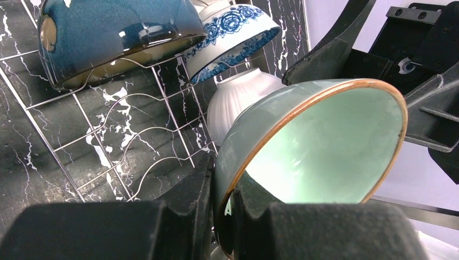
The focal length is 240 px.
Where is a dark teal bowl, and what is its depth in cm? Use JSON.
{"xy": [94, 32], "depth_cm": 12.9}
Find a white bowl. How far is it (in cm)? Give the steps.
Position in the image: (250, 85)
Opposite edges: (208, 124), (264, 72)
Span in pixels = √((264 − 208)² + (124 − 72)²) = 76 px
Physical span ≈ 8.9 cm
Distance from the camera = focal length × physical span / span in pixels = 240 × 8.9 / 76 = 28.1 cm
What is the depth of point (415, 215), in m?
0.273
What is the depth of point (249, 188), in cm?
9.1
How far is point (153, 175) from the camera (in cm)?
30.4
